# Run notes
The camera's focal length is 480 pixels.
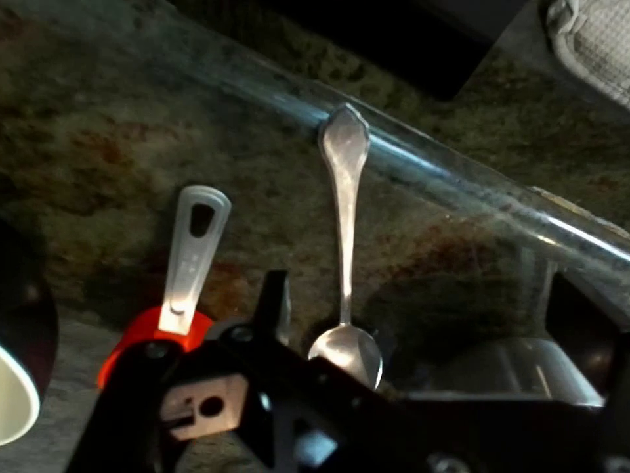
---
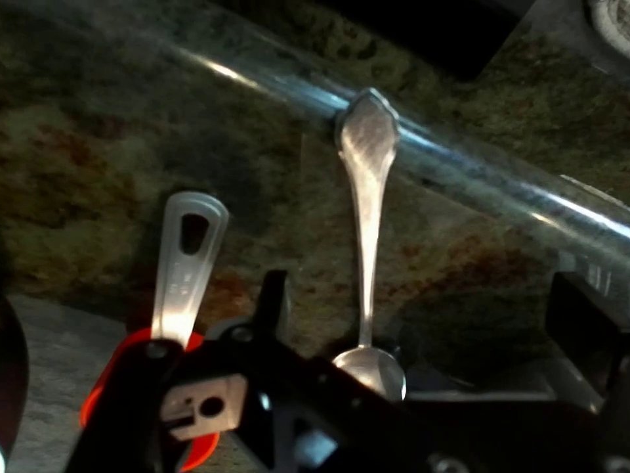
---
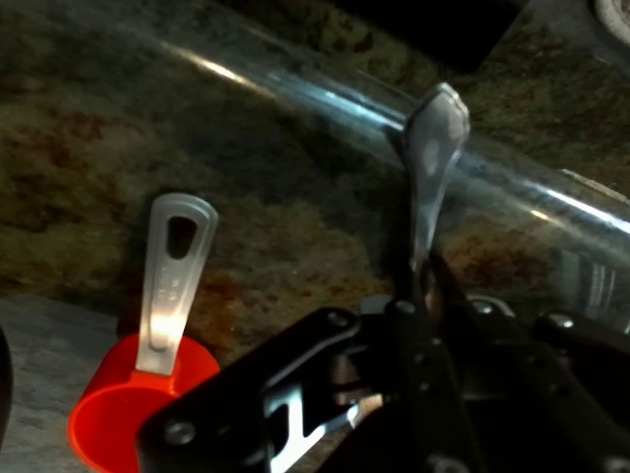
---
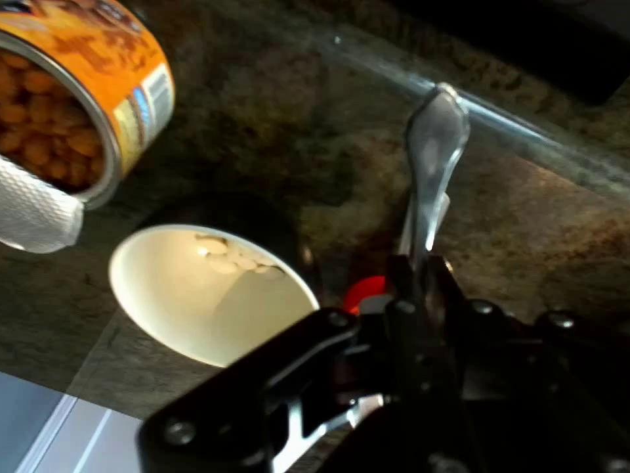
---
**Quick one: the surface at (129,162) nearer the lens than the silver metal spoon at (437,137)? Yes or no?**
No

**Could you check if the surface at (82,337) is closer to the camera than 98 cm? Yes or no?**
Yes

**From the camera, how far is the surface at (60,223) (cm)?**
22.8

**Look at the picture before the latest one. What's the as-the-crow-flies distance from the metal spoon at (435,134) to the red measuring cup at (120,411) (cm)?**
16.1

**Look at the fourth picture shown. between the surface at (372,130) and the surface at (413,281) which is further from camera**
surface at (372,130)

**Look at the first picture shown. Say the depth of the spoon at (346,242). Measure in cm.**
20.4

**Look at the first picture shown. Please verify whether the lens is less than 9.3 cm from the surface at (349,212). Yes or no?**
No

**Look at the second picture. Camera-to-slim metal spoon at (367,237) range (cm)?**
16.5

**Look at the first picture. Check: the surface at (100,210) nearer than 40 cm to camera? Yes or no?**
Yes

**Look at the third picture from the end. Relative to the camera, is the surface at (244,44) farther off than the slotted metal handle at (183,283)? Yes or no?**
No

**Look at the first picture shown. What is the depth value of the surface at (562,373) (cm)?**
19.1

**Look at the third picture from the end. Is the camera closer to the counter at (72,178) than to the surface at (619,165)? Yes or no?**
Yes

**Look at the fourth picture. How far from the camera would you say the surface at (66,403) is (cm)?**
160.9

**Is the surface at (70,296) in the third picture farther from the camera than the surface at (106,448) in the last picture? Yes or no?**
No

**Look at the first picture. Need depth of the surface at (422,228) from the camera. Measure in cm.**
20.3

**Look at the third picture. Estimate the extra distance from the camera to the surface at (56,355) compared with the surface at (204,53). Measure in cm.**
9.3

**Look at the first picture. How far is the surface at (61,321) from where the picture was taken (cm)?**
25.4

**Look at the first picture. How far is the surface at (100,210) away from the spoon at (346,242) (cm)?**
10.4

